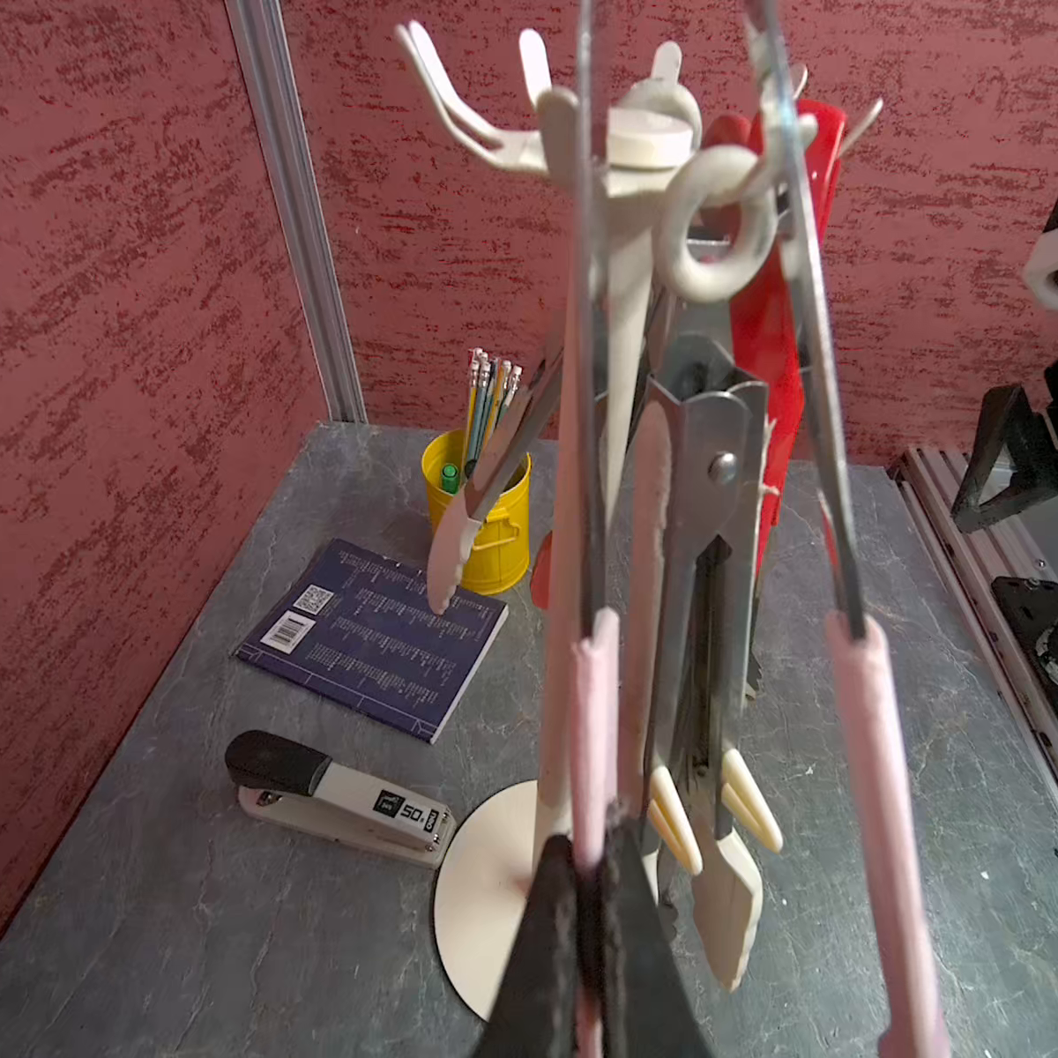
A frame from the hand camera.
Q: If the photo were flipped horizontally, which side would the book be on, right or left?
A: right
B: left
A: A
Q: Would a person facing the camera need to reach to their right to get the book?
A: no
B: yes
A: B
